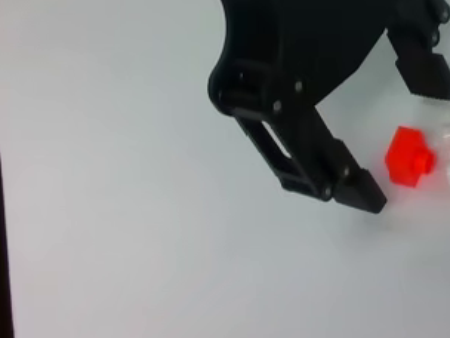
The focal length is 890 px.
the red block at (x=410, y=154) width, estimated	0.018 m
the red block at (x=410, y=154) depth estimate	0.316 m
